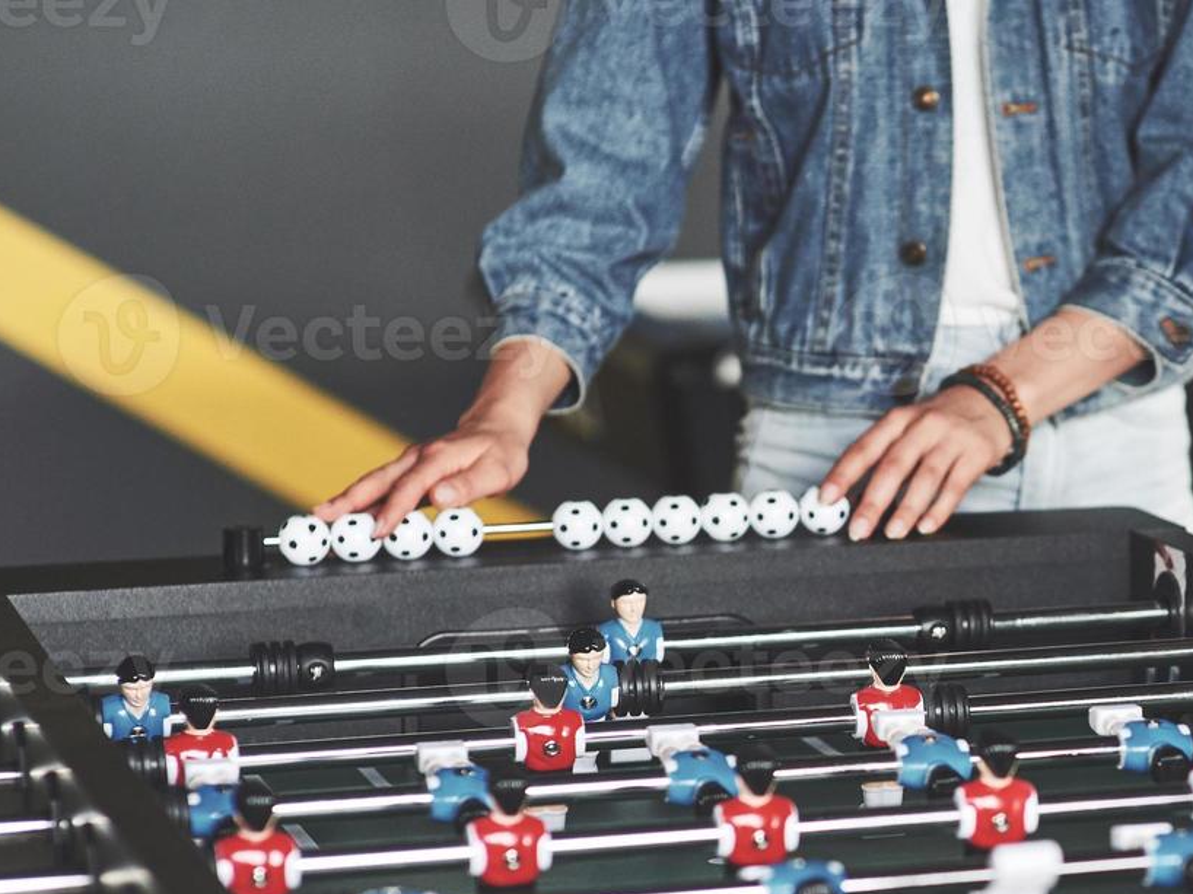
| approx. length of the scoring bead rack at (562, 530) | 0.45 m |
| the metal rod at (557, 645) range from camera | 2.38 m |
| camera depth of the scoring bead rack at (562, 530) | 2.53 m |
